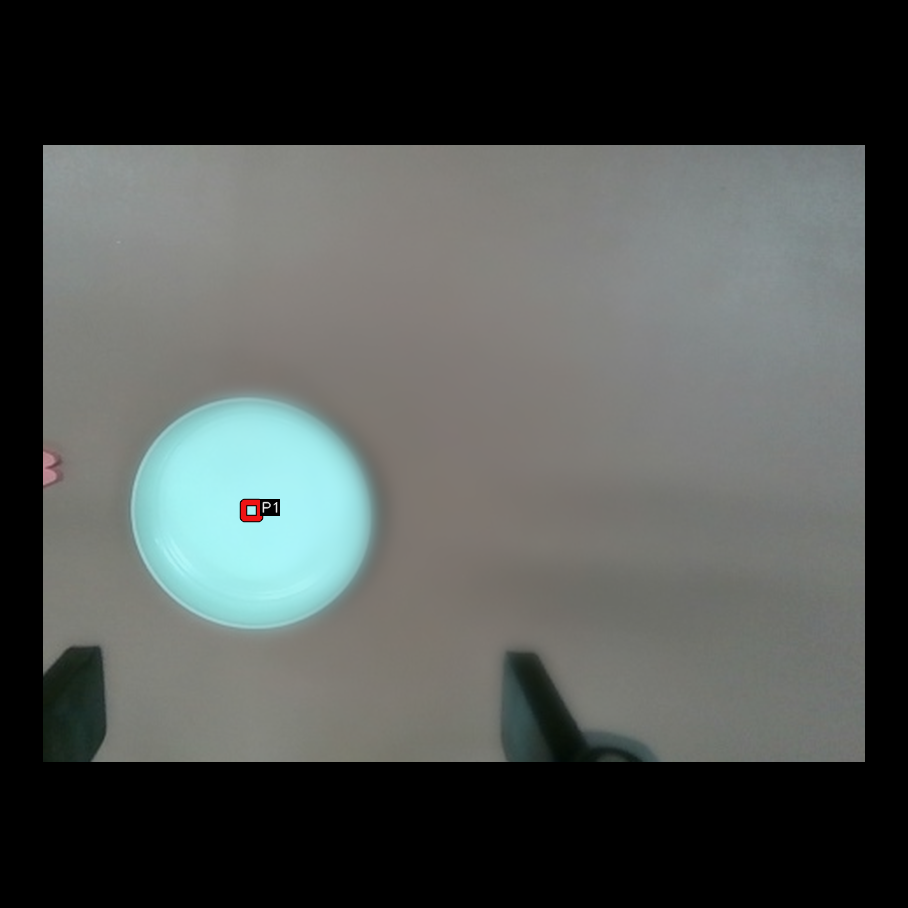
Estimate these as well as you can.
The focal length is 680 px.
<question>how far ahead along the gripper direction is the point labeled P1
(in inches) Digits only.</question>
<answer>16.2</answer>
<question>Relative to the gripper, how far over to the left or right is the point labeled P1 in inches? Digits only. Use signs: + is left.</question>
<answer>+2.9</answer>
